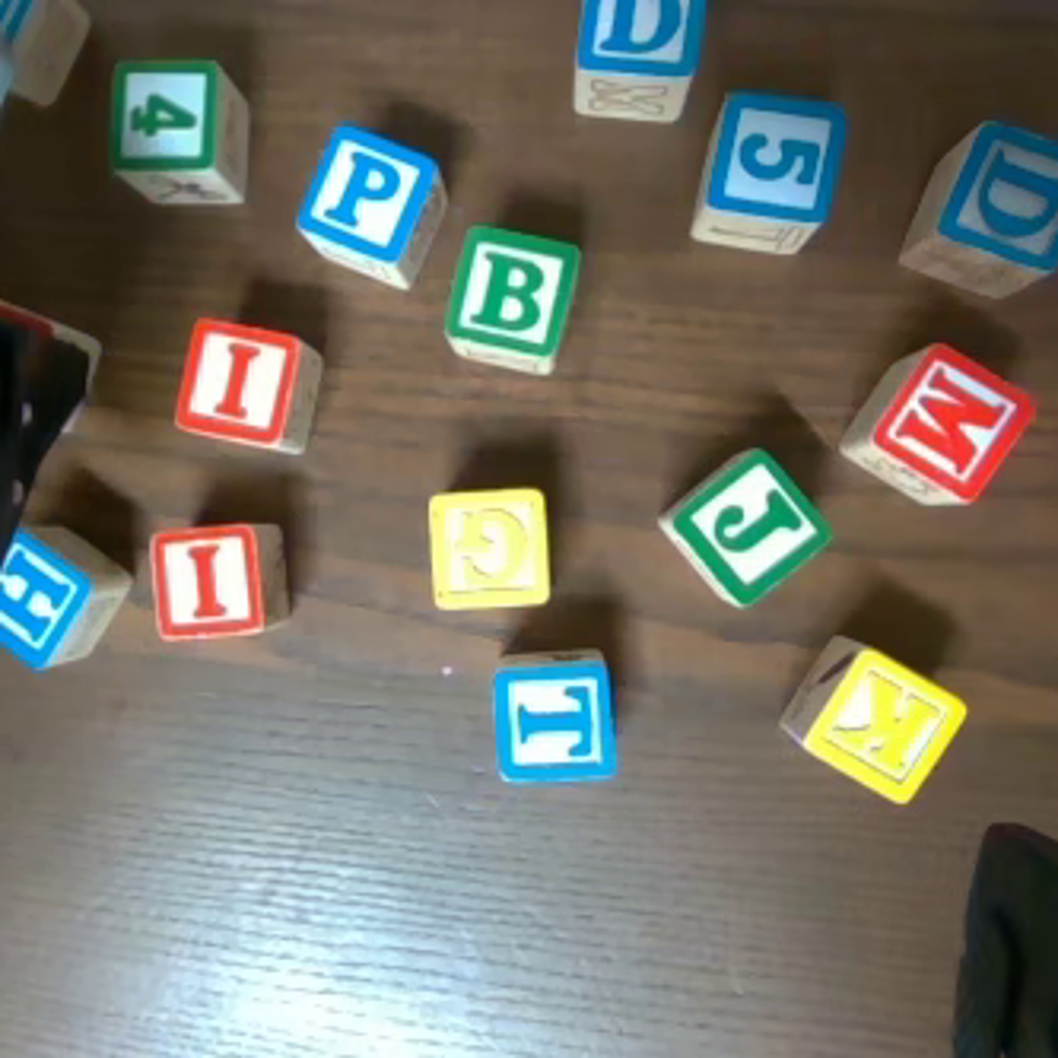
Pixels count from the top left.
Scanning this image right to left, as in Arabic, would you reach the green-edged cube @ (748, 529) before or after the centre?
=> before
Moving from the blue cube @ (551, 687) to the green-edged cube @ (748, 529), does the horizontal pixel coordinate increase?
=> yes
